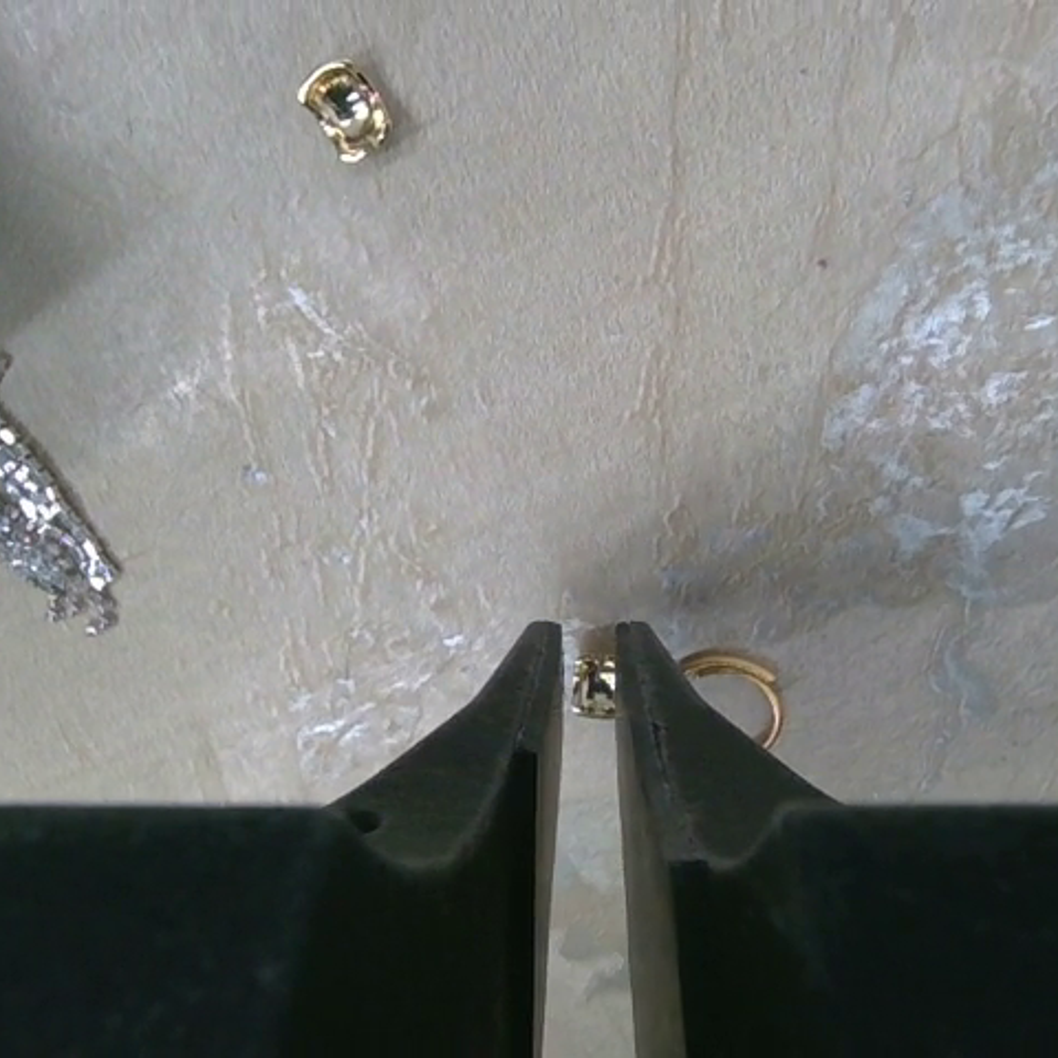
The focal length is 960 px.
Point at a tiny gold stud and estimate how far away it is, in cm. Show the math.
Pixel: (342, 100)
Edges: (320, 70), (375, 149)
Size in pixels = sqrt((375 - 320)^2 + (149 - 70)^2) = 96 px
True size: about 1.3 cm
Depth = focal length * true size / size in pixels = 960 * 1.3 / 96 = 13.0 cm
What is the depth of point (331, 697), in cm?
17.3
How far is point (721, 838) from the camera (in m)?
0.07
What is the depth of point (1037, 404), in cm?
14.1
